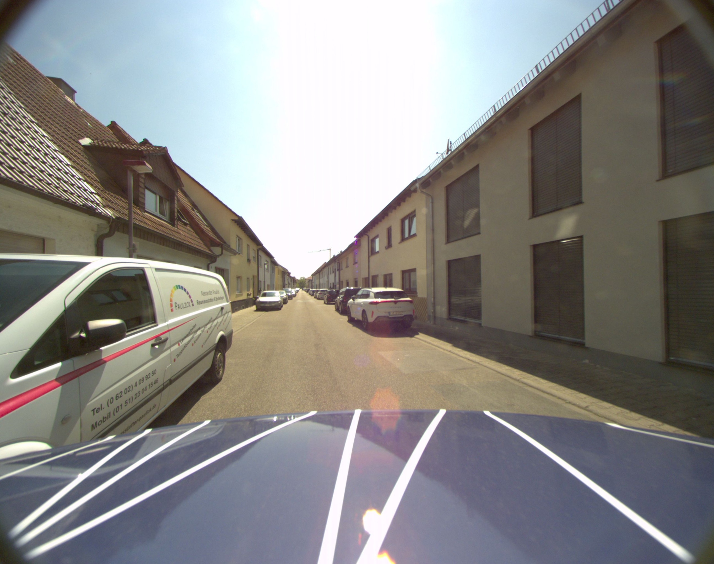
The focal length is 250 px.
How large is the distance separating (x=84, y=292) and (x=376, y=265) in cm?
1688

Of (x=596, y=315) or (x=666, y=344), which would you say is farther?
(x=596, y=315)

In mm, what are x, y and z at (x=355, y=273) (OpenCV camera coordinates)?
(-325, -1227, 25923)

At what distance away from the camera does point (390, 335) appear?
8.95m

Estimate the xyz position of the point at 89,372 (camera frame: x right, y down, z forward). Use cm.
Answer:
(-186, 60, 173)

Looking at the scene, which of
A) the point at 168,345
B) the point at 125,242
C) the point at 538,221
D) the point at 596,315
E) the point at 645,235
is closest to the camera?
the point at 168,345

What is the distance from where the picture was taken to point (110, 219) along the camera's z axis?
5.61 metres

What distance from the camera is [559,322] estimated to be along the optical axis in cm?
553

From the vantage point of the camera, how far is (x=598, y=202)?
15.3 ft

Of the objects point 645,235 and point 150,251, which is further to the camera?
point 150,251

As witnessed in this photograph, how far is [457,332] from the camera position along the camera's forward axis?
8908 mm

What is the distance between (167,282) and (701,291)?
7.22 m

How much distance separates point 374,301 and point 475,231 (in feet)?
13.3

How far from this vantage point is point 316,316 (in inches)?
574

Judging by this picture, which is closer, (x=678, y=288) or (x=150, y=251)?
(x=678, y=288)

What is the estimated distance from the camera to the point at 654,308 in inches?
157

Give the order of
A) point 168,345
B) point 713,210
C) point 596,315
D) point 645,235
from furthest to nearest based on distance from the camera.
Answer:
point 596,315 > point 645,235 > point 713,210 > point 168,345

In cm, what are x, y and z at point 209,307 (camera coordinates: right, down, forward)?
(-242, 37, 406)

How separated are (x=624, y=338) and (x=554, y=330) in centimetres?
133

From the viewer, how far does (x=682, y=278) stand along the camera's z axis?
376 centimetres

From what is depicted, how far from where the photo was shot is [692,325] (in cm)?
365

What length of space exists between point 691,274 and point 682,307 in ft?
1.63

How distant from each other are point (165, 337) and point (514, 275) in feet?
24.0
